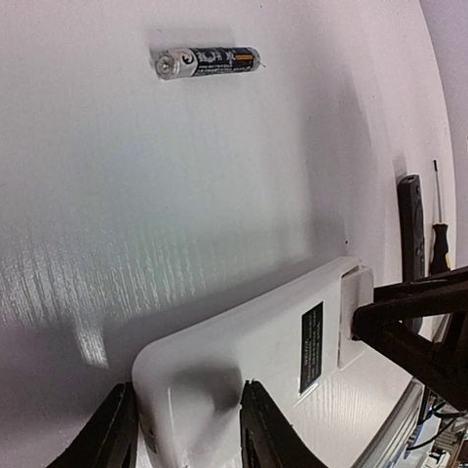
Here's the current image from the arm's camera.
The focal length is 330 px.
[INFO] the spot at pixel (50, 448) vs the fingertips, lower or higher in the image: lower
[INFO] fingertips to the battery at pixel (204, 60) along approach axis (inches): 2
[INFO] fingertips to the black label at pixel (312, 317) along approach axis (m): 0.03
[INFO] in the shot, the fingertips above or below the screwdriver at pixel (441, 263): below
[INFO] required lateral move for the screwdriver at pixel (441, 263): right
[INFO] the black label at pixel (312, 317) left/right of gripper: right
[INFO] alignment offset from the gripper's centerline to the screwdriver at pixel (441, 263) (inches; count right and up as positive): (11, -3)
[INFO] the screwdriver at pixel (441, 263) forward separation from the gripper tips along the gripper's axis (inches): 8
